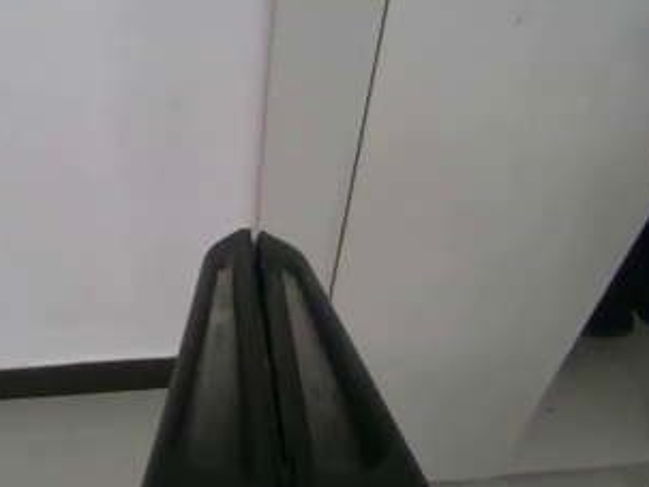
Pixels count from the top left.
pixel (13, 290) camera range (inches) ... 35.4
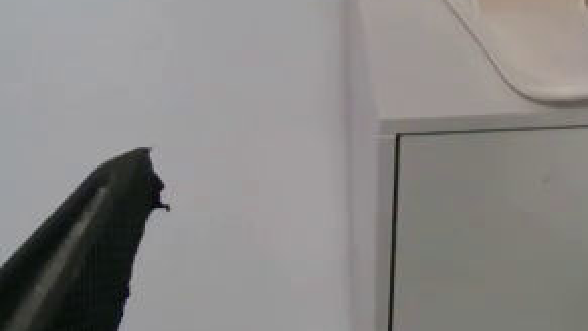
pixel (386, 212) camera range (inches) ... 15.5
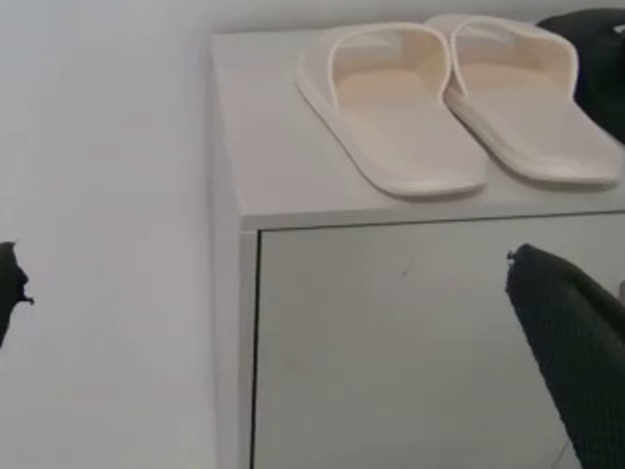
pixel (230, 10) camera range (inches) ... 24.3
